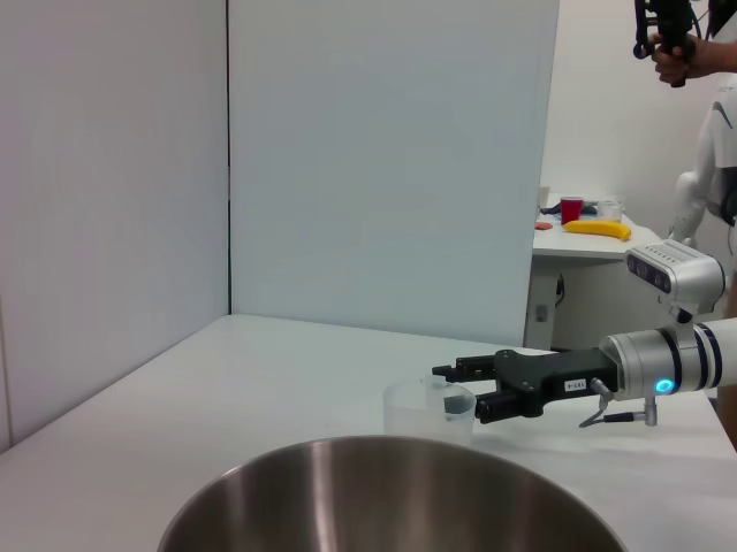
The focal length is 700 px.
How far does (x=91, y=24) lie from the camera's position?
61.5 centimetres

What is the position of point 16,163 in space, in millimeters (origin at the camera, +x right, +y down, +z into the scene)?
(-267, -90, 551)

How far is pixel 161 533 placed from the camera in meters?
0.48

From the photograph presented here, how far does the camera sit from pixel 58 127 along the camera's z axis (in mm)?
591

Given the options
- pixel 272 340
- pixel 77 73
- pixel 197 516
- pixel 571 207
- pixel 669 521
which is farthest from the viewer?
pixel 571 207

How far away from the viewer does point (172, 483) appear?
1.782 feet

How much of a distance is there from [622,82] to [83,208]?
2172 mm

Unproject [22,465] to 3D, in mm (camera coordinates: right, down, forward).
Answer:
(-268, 148, 562)

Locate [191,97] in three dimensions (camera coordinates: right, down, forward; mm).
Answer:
(-190, -205, 795)

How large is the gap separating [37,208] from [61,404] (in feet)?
0.60

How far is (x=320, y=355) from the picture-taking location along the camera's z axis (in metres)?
0.82

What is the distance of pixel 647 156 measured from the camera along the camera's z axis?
8.000 feet

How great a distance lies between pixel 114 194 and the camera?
677 mm

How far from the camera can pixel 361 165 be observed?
86.5 cm

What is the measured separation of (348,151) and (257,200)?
0.457 feet

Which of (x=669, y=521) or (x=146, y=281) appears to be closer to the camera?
(x=669, y=521)

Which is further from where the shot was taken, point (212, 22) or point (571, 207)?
point (571, 207)

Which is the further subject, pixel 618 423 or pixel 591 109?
pixel 591 109

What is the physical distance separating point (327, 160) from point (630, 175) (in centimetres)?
188.6

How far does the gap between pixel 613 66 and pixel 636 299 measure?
0.80m

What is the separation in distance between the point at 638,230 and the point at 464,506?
2.00 m

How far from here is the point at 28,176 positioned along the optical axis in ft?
1.85

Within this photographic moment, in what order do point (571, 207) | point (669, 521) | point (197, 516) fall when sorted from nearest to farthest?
point (197, 516) → point (669, 521) → point (571, 207)
